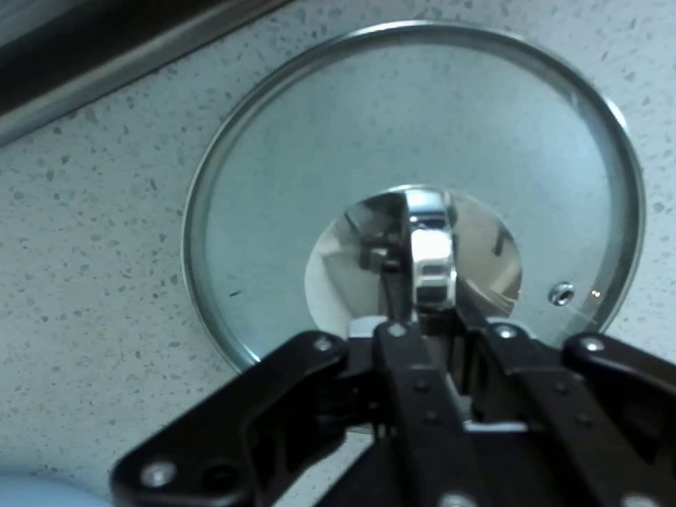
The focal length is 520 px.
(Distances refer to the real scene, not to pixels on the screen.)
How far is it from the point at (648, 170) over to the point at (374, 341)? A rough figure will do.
6 in
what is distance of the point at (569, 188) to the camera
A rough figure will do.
8 in
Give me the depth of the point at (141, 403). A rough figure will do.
9 in
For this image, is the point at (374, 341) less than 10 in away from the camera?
Yes
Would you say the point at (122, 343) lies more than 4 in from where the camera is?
Yes
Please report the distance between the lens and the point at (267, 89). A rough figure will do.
7 in
